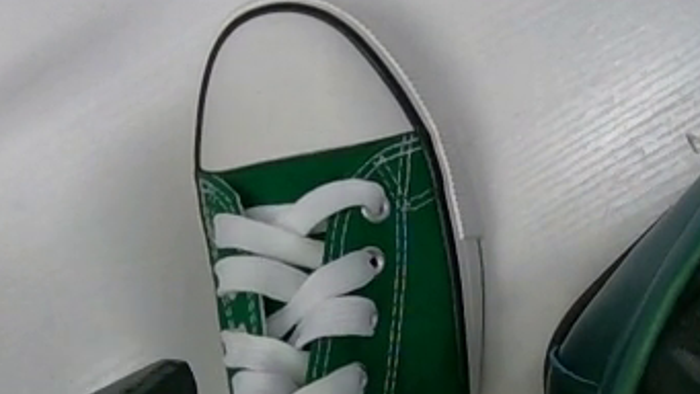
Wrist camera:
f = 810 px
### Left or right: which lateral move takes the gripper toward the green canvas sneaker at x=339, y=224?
Left

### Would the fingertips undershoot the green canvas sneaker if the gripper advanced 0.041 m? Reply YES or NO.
YES

